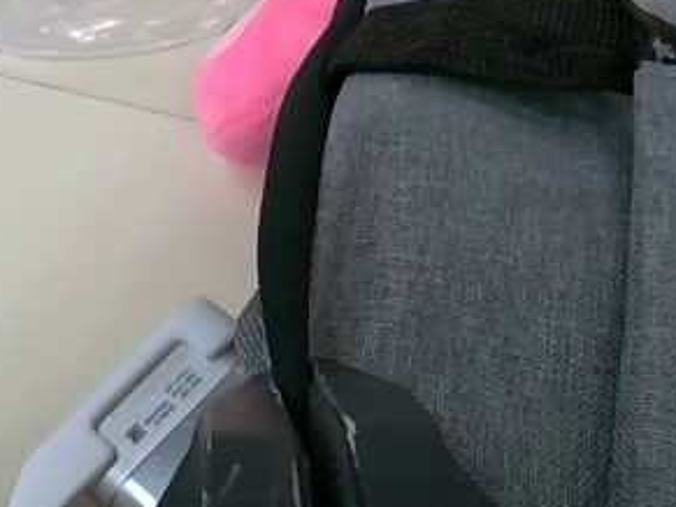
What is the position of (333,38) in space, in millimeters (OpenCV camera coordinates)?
(-1, -34, 150)

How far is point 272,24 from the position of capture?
13.14 inches

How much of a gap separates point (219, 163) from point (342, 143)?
25.2cm

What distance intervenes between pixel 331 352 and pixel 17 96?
1.223ft

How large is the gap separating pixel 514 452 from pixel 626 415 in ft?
0.041

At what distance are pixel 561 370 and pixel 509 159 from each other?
35 millimetres

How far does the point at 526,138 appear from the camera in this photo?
13.6 cm

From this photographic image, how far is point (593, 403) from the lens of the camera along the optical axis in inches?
4.21

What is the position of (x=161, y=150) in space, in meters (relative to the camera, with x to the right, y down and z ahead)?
(-0.075, -0.044, 0.389)

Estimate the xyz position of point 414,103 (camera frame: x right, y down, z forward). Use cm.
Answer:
(1.1, -2.1, 13.6)

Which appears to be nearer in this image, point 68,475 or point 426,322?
point 426,322

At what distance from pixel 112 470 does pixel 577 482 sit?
3.24 inches

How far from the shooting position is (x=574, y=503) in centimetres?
9.8

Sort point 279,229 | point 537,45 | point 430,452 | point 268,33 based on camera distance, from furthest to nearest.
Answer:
point 268,33
point 537,45
point 279,229
point 430,452

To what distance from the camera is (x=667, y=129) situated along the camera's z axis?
0.136 metres

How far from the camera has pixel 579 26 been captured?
14.8 centimetres

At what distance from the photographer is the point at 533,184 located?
0.426ft

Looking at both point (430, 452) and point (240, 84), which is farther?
point (240, 84)

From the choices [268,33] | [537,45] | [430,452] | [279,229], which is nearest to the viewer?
[430,452]

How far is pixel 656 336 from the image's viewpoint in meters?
0.111

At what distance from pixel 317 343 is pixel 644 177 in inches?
1.98

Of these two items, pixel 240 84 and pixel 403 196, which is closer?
pixel 403 196

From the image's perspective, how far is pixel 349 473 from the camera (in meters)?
0.072
